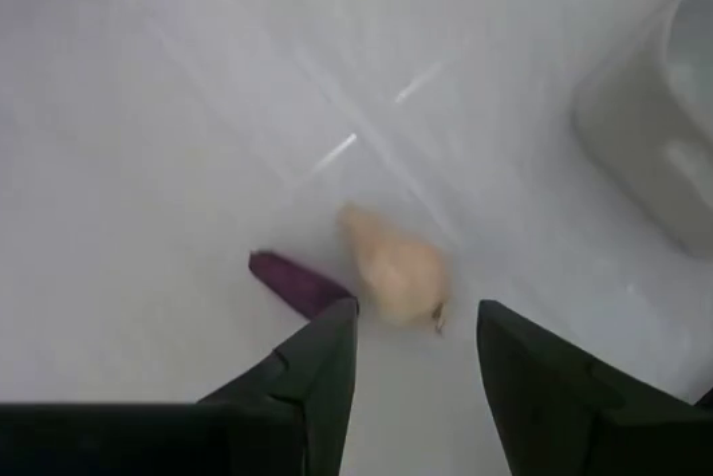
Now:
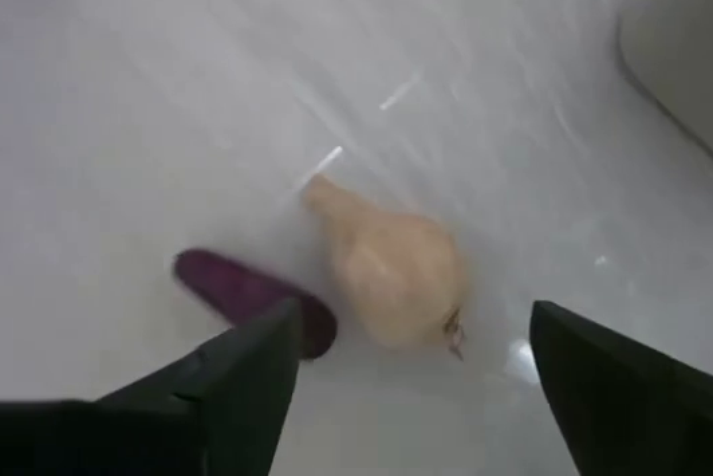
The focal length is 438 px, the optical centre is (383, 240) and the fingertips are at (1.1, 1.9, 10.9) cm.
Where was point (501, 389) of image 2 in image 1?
[469, 359]
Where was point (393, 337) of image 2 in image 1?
[397, 320]
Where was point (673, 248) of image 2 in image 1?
[604, 268]
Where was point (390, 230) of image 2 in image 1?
[400, 249]
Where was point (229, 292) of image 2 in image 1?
[289, 286]
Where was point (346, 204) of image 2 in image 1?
[370, 225]
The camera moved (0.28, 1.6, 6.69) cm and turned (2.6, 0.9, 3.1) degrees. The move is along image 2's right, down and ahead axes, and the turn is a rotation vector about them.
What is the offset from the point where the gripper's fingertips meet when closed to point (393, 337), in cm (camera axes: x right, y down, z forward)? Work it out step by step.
Same point in image 1: (397, 320)
Lens distortion: small
Without the rotation = (397, 320) rotated by (-2.6, -0.9, -3.1) degrees = (395, 340)
Disparity in y = 340 - 337 = 3 px, too small to triangulate
Depth by eye ~ 13.3 cm
Right of the camera = (x - centre x) * depth / focal length = (393 - 383) * 13.3 / 438 = 0.3 cm
Down from the camera = (y - centre y) * depth / focal length = (337 - 240) * 13.3 / 438 = 2.9 cm
From the fingertips = (right, down, depth) - fingertips = (0.3, 2.9, 13.3) - (1.1, 1.9, 10.9) = (-0.8, 1.0, 2.4) cm
Between the fingers? no
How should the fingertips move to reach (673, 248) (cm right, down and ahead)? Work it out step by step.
Same point in image 1: (604, 268)
Lens distortion: small
Without the rotation = (604, 268) rotated by (-2.6, -0.9, -3.1) degrees = (598, 276)
Disparity in x = 598 - 673 = -75 px
Pixels from centre = 598 - 383 = 215 px
Depth = (focal length * move right - pixels from centre * move ahead) / disparity = (438 * 0.28 - 215 * 6.69) / (-75) = (122.64 - 1438.35) / (-75) = -1315.71 / (-75) = 17.5 cm
Right of the camera = (x - centre x) * depth / focal length = (673 - 383) * 17.5 / 438 = 11.6 cm
Down from the camera = (y - centre y) * depth / focal length = (248 - 240) * 17.5 / 438 = 0.3 cm
From the fingertips = (right, down, depth) - fingertips = (11.6, 0.3, 17.5) - (1.1, 1.9, 10.9) = (10.5, -1.6, 6.6) cm
Between the fingers? no
